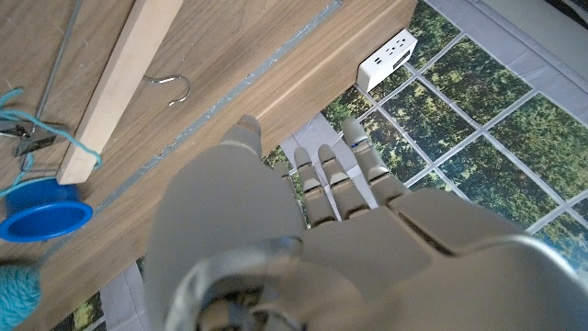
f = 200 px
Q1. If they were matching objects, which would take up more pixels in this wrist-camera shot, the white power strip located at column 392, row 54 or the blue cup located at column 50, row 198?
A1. The blue cup.

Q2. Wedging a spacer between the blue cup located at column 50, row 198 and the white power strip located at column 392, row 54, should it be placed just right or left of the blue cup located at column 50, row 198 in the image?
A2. Right.

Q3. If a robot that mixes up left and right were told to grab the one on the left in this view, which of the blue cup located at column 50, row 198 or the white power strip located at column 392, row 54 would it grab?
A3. The white power strip.

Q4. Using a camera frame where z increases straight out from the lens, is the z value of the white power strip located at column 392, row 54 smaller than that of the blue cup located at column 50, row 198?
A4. No.

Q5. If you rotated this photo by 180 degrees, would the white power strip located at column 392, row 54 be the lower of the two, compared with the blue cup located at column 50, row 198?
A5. Yes.

